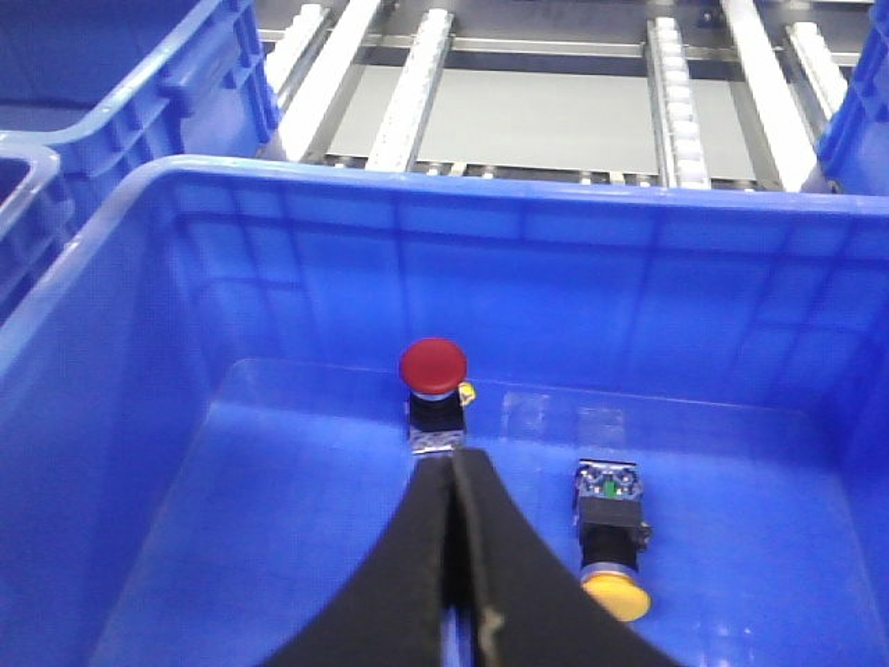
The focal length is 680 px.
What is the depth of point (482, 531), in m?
0.087
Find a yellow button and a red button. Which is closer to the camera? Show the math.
Yellow button: at (616, 591), depth ~ 33.9 cm
Red button: at (434, 361), depth ~ 37.6 cm
Compare the depths: 33.9 < 37.6
Closer to the camera: yellow button
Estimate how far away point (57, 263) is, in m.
0.312
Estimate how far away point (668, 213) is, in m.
0.338
